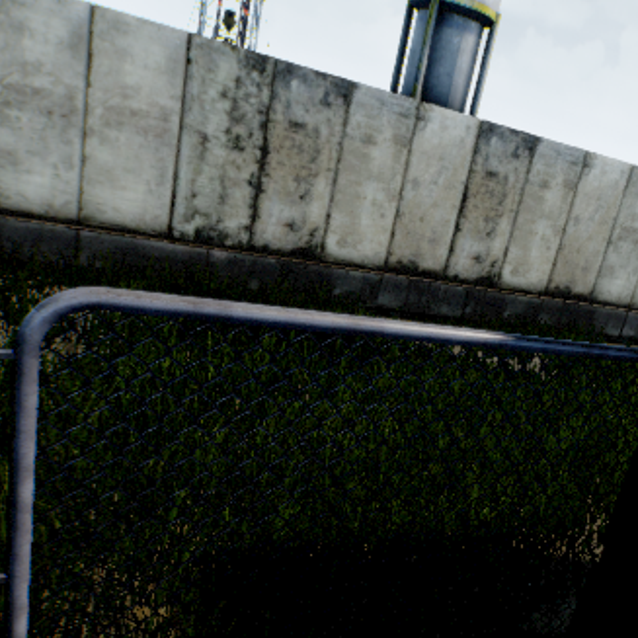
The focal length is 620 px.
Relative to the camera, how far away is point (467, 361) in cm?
935

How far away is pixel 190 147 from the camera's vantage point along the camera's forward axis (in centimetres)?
1006

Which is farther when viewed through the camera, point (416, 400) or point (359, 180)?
point (359, 180)

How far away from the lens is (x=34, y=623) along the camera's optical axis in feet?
11.2

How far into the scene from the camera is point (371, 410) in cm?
685

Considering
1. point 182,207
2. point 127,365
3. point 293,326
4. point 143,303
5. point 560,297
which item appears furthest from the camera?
point 560,297

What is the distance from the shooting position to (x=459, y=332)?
2.28m

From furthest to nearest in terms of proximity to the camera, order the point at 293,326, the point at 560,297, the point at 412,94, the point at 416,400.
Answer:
the point at 412,94 → the point at 560,297 → the point at 416,400 → the point at 293,326

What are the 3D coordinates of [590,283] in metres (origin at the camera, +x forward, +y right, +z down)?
(12.80, 5.88, -0.77)

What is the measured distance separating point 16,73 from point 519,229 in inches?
331

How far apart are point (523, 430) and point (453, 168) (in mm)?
6059

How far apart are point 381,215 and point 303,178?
4.97 ft

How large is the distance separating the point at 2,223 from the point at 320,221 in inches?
181

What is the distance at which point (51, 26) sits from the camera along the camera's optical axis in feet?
30.2

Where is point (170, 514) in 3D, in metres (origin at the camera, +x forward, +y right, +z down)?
(4.13, -0.92, 1.26)

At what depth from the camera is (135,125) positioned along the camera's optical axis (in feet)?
32.2

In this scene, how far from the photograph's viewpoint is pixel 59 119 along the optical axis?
9560 mm

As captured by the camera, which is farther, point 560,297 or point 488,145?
point 560,297

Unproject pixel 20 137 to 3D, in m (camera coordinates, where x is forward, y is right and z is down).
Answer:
(9.52, -3.93, -2.42)

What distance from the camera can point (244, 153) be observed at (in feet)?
33.7

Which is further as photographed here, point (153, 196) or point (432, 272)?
point (432, 272)

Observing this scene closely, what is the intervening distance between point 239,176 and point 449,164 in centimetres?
369

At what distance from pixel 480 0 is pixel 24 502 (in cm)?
3057
